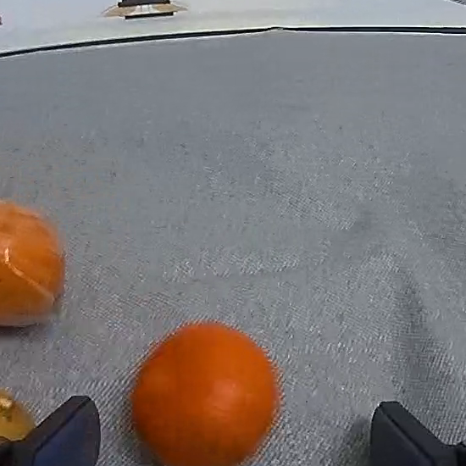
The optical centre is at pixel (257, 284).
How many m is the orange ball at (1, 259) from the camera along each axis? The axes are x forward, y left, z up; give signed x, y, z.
0.167, 0.065, 0.002
